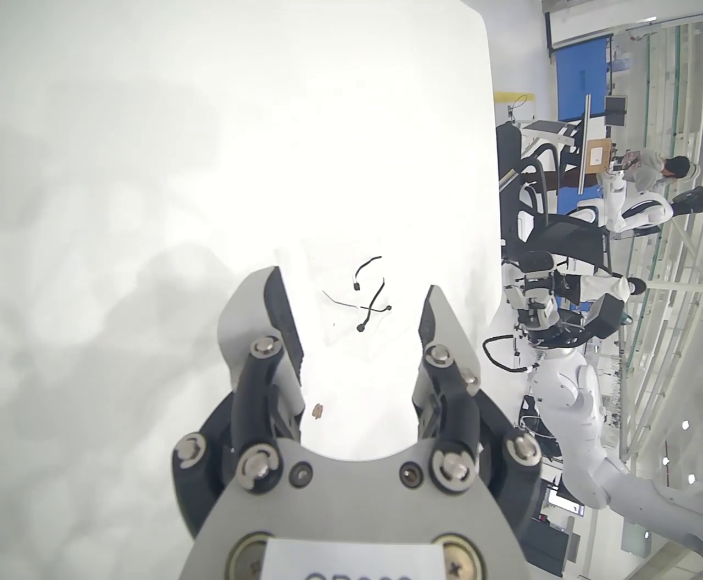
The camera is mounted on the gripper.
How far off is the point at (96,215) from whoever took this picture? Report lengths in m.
About 0.105 m.
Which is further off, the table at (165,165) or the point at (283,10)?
The point at (283,10).
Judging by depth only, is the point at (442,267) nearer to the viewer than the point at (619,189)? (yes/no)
Yes.
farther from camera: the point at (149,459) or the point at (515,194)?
The point at (515,194).
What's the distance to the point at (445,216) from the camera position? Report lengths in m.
About 0.374 m.
